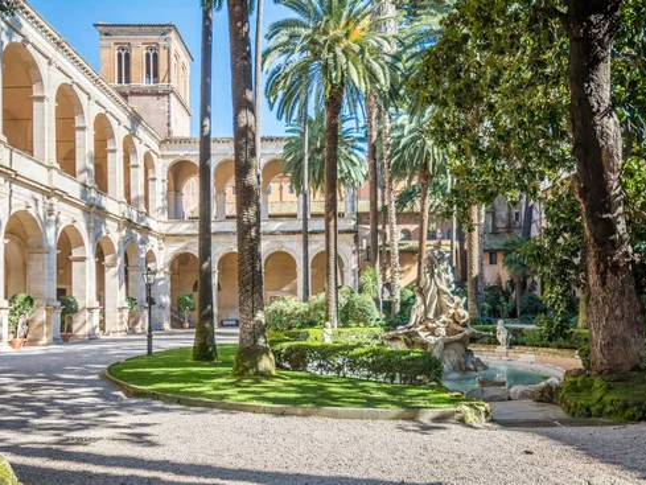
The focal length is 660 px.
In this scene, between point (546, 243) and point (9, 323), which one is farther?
point (9, 323)

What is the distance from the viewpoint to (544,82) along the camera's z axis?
11804mm

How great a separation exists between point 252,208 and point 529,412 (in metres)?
6.02

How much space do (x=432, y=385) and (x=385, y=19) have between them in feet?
42.0

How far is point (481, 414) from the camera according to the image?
27.9 ft

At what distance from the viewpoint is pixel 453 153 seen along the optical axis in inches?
473

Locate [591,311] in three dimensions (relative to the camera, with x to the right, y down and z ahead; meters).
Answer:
(4.09, 1.05, 10.13)

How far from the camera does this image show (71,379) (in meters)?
13.2

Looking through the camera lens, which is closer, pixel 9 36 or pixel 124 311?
pixel 9 36

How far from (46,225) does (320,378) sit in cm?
1710

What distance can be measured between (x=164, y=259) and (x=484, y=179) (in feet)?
109

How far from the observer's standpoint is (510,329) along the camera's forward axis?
24.7 metres

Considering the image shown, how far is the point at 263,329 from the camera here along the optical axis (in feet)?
40.0

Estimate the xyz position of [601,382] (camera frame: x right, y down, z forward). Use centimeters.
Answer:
(396, 199, 942)

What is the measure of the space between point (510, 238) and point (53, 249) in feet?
107

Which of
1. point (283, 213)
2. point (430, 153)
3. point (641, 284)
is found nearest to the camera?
point (641, 284)

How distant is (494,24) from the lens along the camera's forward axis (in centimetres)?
1016

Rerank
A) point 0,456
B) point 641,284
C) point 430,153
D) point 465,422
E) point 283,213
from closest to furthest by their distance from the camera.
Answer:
1. point 0,456
2. point 465,422
3. point 641,284
4. point 430,153
5. point 283,213

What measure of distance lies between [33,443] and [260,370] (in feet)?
17.6

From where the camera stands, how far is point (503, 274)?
4729cm

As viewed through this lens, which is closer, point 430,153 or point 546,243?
point 546,243

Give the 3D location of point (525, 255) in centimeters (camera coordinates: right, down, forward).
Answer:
(379, 25, 1243)

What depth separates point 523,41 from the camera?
11358 mm
